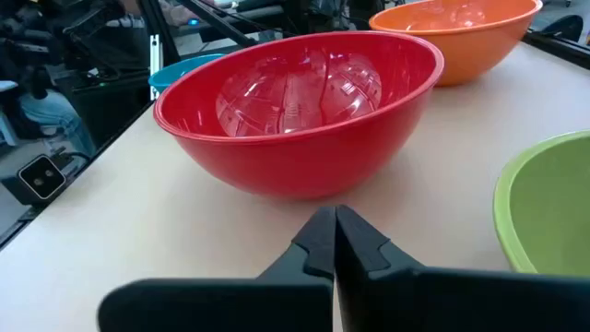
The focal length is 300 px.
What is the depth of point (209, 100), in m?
0.326
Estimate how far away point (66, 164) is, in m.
0.414
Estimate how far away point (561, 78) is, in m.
0.408
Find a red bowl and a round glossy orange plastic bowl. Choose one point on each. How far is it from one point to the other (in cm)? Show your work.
Red bowl: at (291, 115), depth ≈ 35.7 cm
Round glossy orange plastic bowl: at (470, 40), depth ≈ 36.0 cm
Offset in the image plane ≈ 23.6 cm
Depth offset = 36.0 − 35.7 = 0.3 cm
Total distance = √(offset in the image plane² + depth offset²) = √(23.6² + 0.3²) = 23.6 cm
